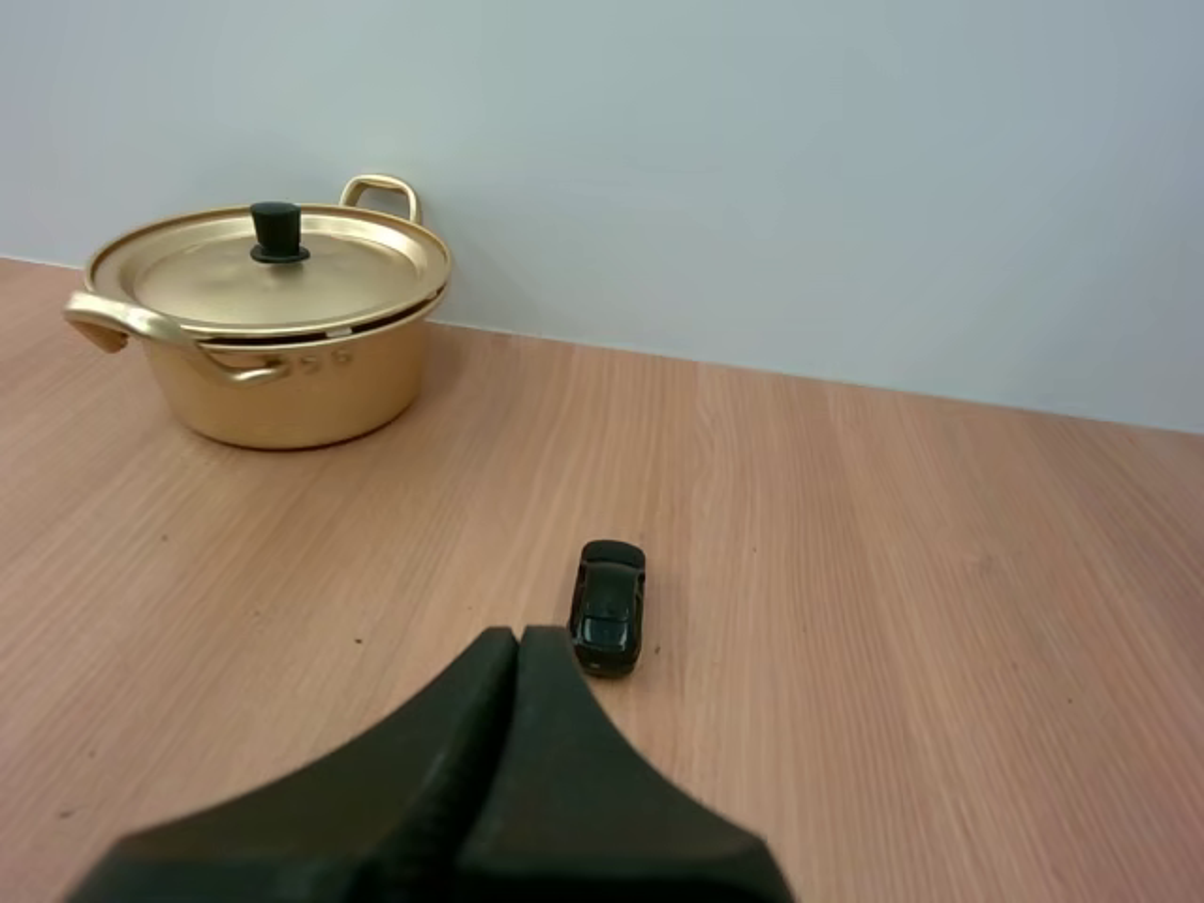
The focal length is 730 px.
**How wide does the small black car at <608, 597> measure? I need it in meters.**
0.026

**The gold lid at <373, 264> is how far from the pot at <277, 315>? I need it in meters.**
0.074

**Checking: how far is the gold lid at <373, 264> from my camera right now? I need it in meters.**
0.376

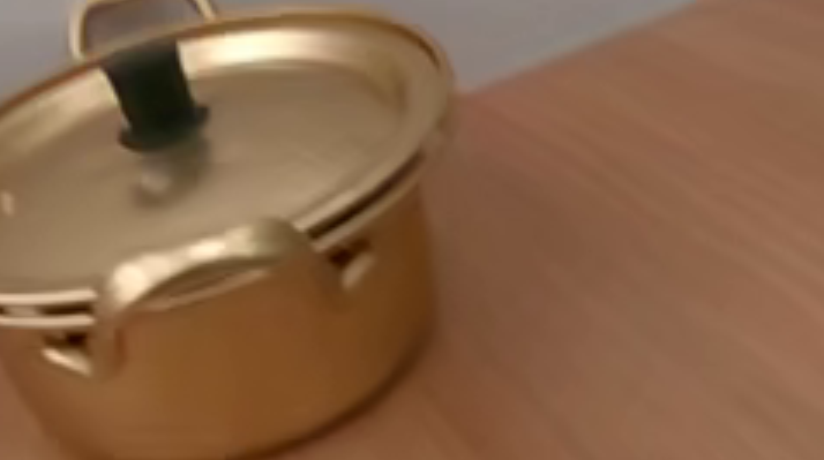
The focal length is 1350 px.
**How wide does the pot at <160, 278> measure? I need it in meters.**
0.163

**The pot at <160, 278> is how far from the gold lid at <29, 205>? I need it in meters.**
0.100

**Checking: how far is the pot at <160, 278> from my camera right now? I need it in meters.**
0.301

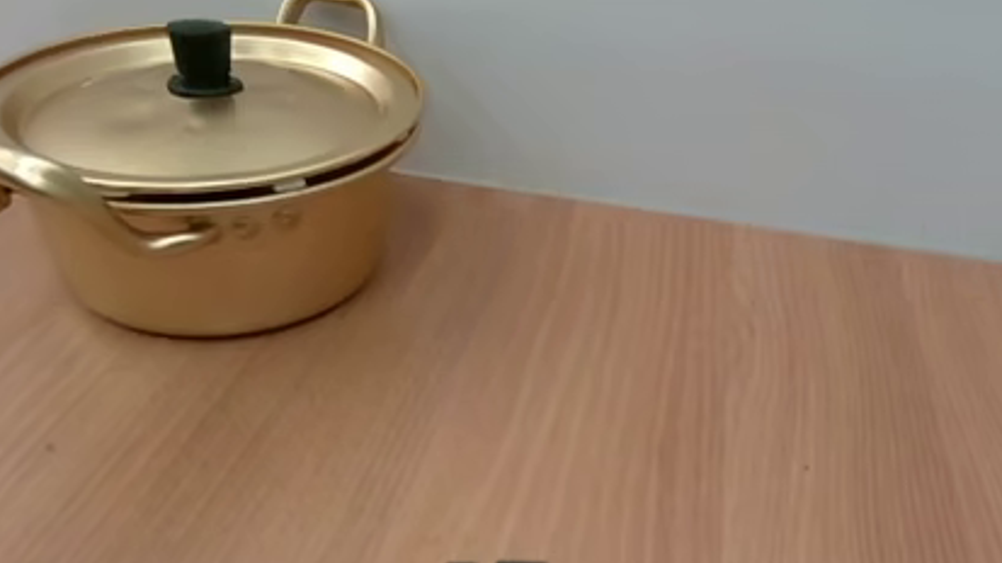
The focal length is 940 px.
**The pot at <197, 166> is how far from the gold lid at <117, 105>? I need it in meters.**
0.063

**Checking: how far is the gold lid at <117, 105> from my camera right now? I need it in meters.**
0.353

